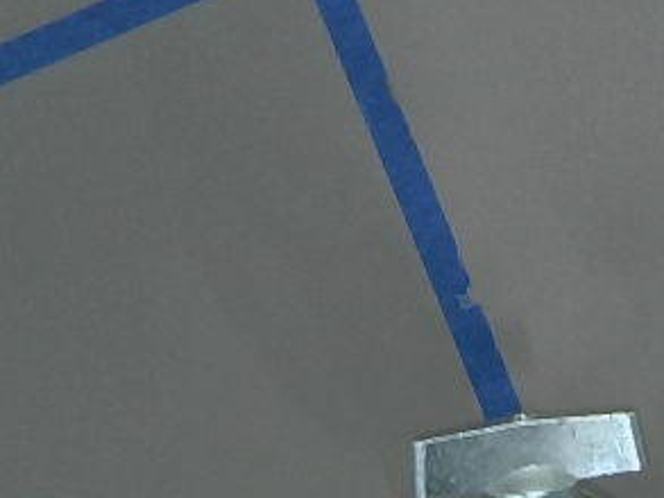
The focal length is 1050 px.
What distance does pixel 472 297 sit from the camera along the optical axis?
0.271 metres

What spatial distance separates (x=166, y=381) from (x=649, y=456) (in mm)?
128

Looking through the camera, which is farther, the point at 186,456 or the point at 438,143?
the point at 186,456

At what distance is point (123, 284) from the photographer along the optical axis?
28.7cm

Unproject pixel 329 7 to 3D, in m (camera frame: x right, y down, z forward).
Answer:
(-0.001, -0.062, 0.270)

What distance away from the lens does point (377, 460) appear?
0.280m

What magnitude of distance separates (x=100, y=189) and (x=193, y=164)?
0.026m

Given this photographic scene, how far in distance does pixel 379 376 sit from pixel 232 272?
4.7cm

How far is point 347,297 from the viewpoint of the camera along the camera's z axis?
27.7 cm

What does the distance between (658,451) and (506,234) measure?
2.72 inches

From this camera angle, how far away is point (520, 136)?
265 mm

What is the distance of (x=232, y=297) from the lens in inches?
11.12

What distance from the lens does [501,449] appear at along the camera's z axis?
0.229 metres

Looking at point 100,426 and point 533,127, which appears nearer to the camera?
point 533,127

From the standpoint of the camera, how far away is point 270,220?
0.914 ft

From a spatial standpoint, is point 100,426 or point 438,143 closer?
point 438,143

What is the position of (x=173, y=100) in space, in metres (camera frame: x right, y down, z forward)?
(-0.041, -0.039, 0.280)

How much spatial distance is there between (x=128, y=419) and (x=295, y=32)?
0.111 metres

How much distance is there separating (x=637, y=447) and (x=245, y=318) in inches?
4.31

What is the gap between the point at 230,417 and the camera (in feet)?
0.937

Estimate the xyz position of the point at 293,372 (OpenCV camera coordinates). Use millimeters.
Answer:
(-10, 32, 281)
